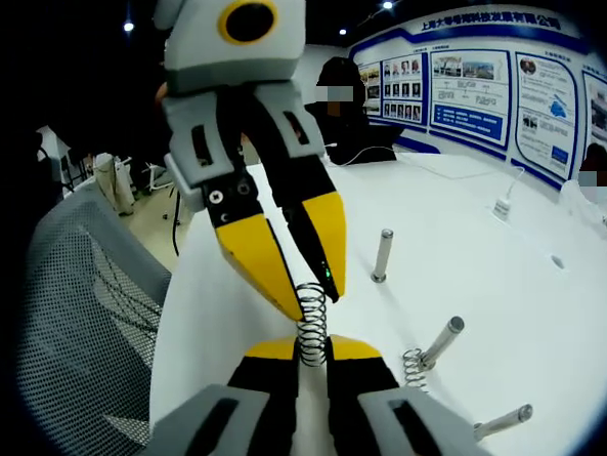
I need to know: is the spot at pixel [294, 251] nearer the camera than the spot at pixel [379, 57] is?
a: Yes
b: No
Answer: a: Yes
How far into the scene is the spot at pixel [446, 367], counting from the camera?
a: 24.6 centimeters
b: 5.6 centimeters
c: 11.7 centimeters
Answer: c: 11.7 centimeters
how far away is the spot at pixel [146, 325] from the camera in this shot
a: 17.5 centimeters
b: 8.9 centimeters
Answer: a: 17.5 centimeters
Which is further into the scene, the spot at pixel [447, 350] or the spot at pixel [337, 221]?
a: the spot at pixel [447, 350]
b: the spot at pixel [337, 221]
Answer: a: the spot at pixel [447, 350]
